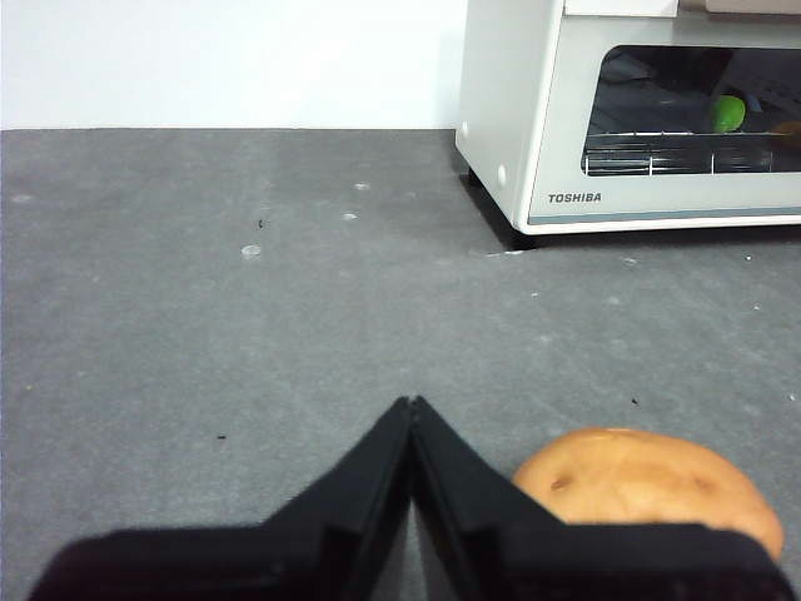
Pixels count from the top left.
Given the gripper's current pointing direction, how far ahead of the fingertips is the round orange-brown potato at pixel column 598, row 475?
About 5.7 cm.

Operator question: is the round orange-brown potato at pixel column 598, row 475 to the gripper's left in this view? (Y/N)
N

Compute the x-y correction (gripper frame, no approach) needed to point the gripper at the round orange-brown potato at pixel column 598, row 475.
6.3 cm right; 5.3 cm down.

